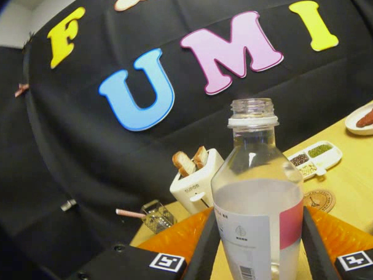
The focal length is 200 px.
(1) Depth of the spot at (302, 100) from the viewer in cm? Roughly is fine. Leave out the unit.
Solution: 67
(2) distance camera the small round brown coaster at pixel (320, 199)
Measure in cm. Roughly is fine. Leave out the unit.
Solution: 29
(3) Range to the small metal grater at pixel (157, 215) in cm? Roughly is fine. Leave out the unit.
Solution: 55
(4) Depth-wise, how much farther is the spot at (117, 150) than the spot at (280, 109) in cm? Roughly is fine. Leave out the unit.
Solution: 13
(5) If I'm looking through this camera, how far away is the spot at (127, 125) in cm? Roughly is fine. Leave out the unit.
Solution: 80
